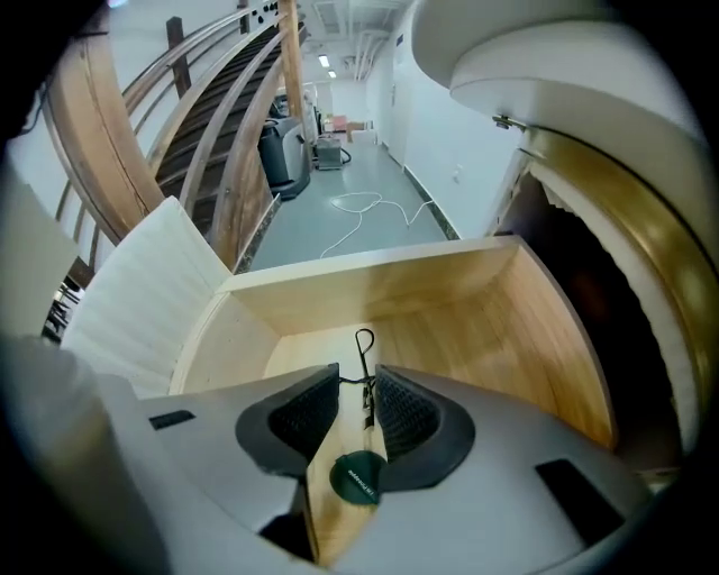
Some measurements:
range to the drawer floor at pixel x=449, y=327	20.1 cm
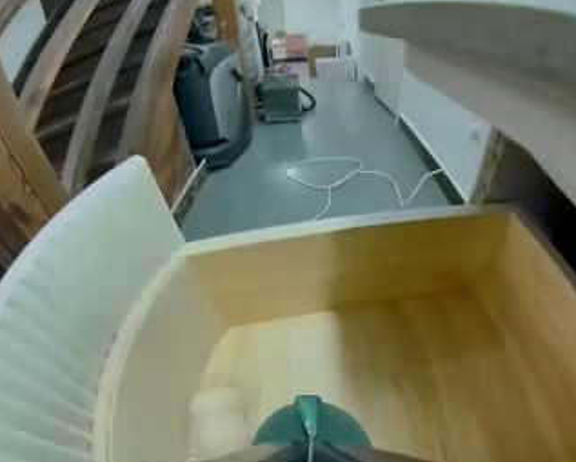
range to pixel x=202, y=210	149.7 cm
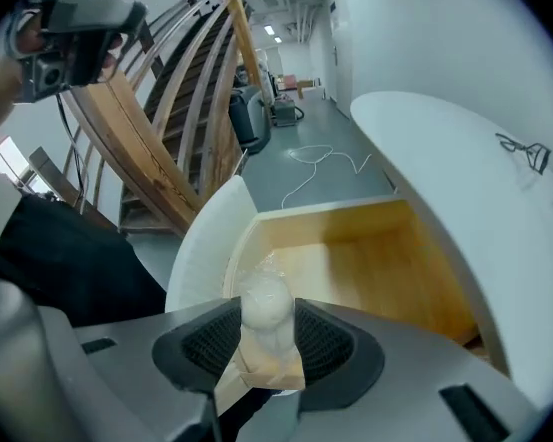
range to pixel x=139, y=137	35.6 cm
